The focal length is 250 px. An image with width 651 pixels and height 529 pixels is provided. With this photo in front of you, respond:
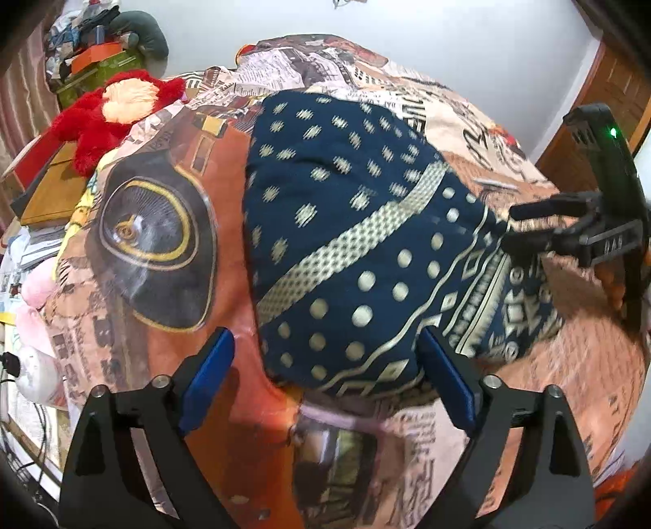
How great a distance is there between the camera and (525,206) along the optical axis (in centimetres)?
19.4

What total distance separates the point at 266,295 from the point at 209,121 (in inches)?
7.78

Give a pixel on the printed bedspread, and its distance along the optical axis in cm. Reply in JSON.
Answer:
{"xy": [163, 309], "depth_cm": 13.1}

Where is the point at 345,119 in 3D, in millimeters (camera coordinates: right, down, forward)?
(14, -103, 159)

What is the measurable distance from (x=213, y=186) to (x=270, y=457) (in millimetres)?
211

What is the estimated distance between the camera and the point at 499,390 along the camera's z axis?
0.206ft

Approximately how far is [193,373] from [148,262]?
95 millimetres

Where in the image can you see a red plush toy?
[118,110]

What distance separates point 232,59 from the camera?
1.00 m

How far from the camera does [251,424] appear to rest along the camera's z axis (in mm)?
141

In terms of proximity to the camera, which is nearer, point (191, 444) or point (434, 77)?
point (191, 444)

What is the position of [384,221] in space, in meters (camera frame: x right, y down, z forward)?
(0.029, -0.020, 0.120)

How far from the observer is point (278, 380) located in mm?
163

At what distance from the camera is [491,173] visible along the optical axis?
32.8 cm

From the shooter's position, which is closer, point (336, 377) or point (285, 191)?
point (336, 377)

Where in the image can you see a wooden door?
(618, 83)

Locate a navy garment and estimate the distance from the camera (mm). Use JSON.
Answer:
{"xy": [346, 228], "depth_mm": 118}

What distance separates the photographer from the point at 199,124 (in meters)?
0.20

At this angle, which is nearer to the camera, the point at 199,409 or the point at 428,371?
the point at 199,409

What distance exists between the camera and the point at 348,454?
5.46 inches

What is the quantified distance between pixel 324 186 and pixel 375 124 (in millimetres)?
90
